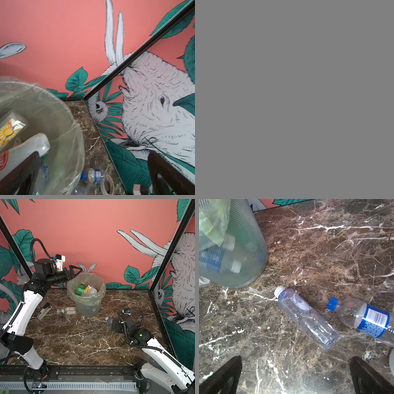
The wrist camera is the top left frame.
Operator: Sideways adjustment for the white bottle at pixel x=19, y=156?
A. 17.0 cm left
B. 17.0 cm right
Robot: A.
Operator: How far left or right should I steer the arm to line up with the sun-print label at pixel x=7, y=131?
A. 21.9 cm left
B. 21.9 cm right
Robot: A.
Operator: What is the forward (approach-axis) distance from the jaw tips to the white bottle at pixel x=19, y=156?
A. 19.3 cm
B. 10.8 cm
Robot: B.
